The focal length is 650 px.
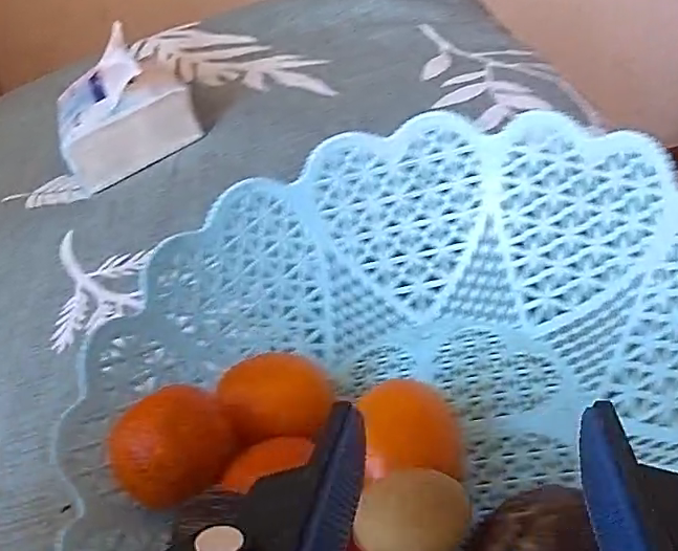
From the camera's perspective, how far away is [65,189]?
441 mm

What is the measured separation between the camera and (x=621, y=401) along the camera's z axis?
0.181m

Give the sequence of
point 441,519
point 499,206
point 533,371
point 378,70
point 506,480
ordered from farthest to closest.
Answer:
point 378,70
point 499,206
point 533,371
point 506,480
point 441,519

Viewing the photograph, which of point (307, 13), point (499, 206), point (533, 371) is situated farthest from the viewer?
point (307, 13)

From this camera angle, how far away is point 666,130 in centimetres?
135.9

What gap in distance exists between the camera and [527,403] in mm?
198

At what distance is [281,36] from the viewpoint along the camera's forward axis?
1.756 feet

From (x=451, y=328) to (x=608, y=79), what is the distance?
1.251 m

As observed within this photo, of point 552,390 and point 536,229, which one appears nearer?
point 552,390

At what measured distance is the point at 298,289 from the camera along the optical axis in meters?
0.253

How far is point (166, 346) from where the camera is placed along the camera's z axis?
0.229 metres

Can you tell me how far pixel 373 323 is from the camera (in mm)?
247

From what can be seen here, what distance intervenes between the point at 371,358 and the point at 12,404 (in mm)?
183

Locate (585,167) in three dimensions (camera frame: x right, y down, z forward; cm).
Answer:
(8.4, -3.8, 20.8)

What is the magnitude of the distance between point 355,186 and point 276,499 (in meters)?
0.176

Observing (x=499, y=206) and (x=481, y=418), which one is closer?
(x=481, y=418)

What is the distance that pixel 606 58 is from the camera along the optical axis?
4.084ft

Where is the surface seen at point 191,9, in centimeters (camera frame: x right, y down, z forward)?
(-29.6, -49.2, 112.9)

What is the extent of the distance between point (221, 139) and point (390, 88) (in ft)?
0.384

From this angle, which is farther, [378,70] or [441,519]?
[378,70]

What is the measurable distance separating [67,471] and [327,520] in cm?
12.2

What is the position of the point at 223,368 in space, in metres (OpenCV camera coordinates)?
(-0.044, 0.034, 0.237)

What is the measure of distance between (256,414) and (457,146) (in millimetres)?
123
